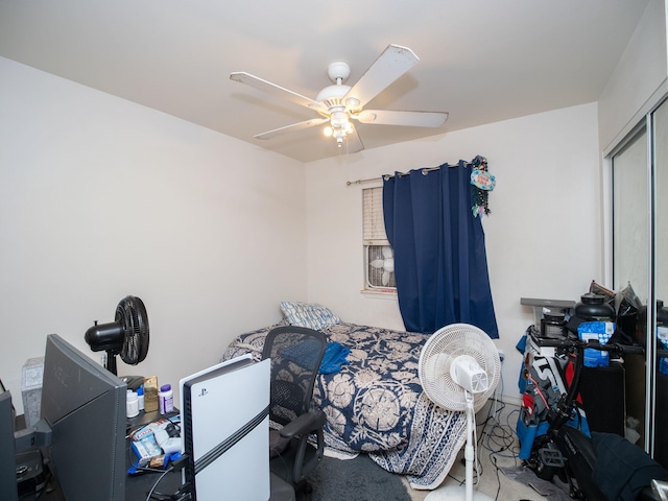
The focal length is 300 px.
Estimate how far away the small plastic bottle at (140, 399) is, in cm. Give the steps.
Opposite edges: (139, 386), (141, 411)
True span: about 12.6 cm
Span in the image = sqrt((141 - 139)^2 + (411 - 386)^2) = 25 px
Distance from the camera = focal length * true span / span in the image = 300 * 12.6 / 25 = 151.2 cm
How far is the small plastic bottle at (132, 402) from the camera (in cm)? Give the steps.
Opposite edges: (131, 389), (131, 418)
True span: about 13.6 cm
Span in the image = 418 - 389 = 29 px
Distance from the camera = focal length * true span / span in the image = 300 * 13.6 / 29 = 140.7 cm
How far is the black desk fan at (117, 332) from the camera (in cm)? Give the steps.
Opposite edges: (91, 350), (145, 306)
True span: about 31.7 cm
Span in the image = sqrt((145 - 91)^2 + (350 - 306)^2) = 70 px
Distance from the camera = focal length * true span / span in the image = 300 * 31.7 / 70 = 135.9 cm
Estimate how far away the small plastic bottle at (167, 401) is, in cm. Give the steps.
Opposite edges: (165, 384), (166, 413)
True span: about 14.5 cm
Span in the image = sqrt((166 - 165)^2 + (413 - 384)^2) = 29 px
Distance from the camera = focal length * true span / span in the image = 300 * 14.5 / 29 = 150.0 cm
